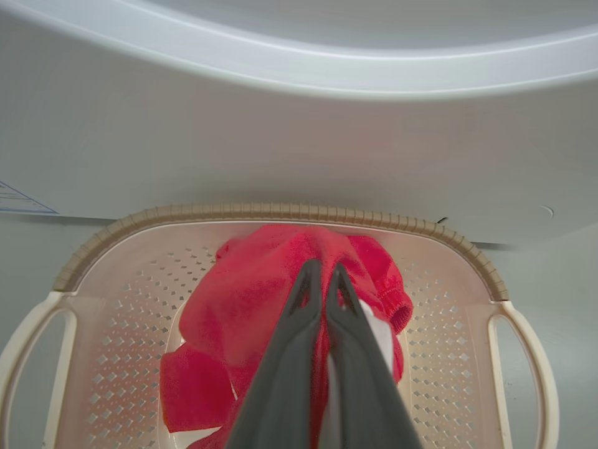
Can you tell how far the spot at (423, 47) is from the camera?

Approx. 4.8 inches.

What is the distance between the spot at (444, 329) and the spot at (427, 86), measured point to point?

Approx. 5.9 inches.

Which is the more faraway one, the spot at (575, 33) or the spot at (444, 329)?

The spot at (444, 329).

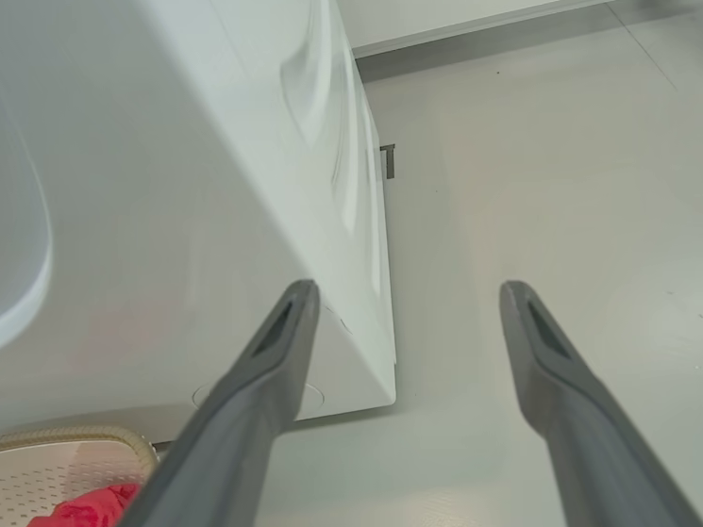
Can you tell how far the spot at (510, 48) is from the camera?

Approx. 33.3 inches.

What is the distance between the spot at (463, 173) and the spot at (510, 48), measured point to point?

Approx. 13.8 inches.

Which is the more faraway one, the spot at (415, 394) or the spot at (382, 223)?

The spot at (382, 223).

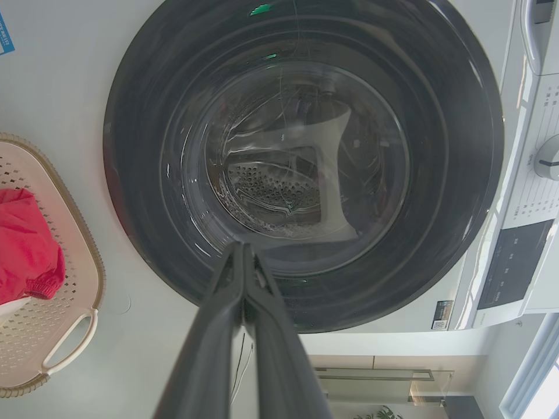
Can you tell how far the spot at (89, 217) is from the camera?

Approx. 15.6 inches.

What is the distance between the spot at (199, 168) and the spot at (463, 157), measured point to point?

Approx. 12.7 inches.

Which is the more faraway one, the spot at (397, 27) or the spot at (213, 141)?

The spot at (213, 141).

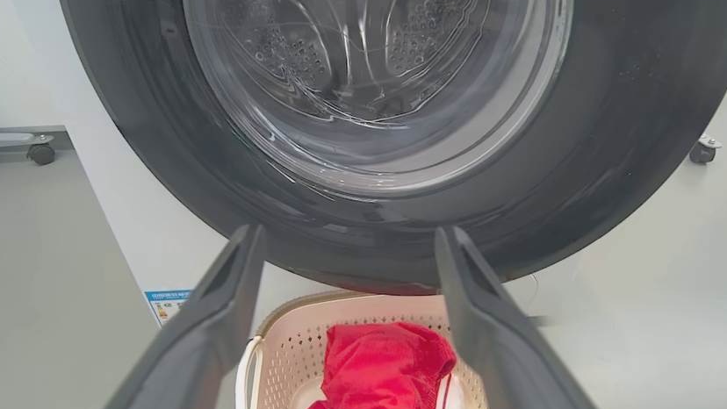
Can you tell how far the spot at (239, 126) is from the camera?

Approx. 16.4 inches.

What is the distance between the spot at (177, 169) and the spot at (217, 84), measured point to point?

Approx. 3.6 inches.

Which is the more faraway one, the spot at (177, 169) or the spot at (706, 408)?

The spot at (706, 408).

